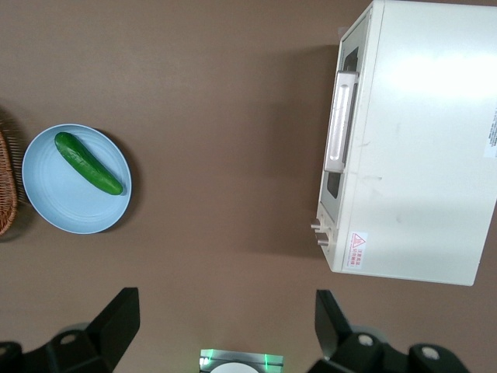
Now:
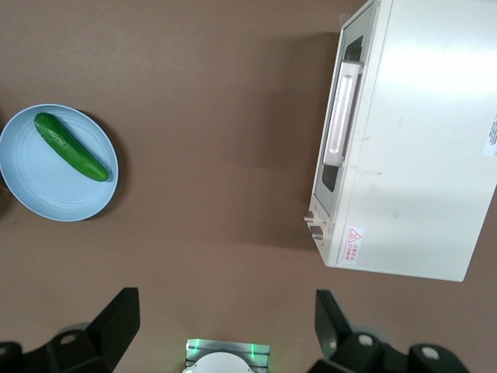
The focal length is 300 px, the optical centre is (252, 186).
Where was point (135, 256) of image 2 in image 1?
[149, 266]
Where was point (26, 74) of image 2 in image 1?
[47, 97]
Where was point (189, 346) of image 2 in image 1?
[202, 357]
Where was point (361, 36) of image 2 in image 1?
[357, 48]
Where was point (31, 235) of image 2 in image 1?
[51, 247]
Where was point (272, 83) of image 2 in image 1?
[275, 96]
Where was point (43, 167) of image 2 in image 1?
[62, 183]
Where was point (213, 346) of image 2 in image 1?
[226, 357]
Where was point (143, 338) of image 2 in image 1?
[157, 348]
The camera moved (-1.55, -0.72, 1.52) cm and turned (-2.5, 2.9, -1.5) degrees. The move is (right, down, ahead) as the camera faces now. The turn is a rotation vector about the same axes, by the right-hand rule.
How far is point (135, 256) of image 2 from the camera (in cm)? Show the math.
In image 1: (149, 266)
Lens distortion: small
Corrected for the turn = (149, 266) rotated by (2.5, -2.9, 1.5) degrees = (131, 251)
Disparity in y = 251 − 256 = -5 px, too small to triangulate
Depth ≈ 64.3 cm
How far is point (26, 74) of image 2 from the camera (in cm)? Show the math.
In image 1: (47, 97)
Lens distortion: small
Corrected for the turn = (47, 97) rotated by (2.5, -2.9, 1.5) degrees = (23, 73)
Disparity in x = 23 − 26 = -3 px, too small to triangulate
Depth ≈ 54.6 cm
